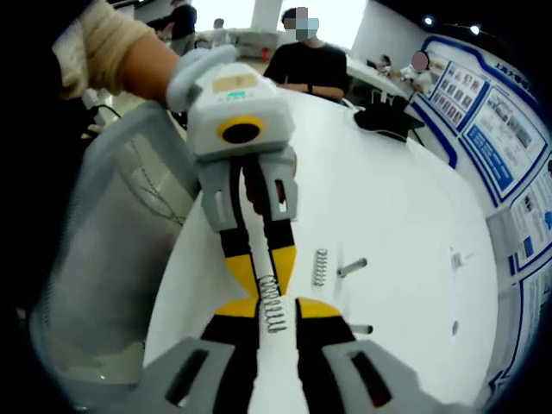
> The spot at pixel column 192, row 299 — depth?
About 190 mm.
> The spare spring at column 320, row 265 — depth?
About 239 mm.
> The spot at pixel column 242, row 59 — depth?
About 3030 mm.
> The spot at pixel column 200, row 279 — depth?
About 206 mm.
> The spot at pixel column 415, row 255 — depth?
About 276 mm.
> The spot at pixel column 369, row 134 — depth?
About 472 mm.
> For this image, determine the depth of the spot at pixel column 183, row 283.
About 198 mm.
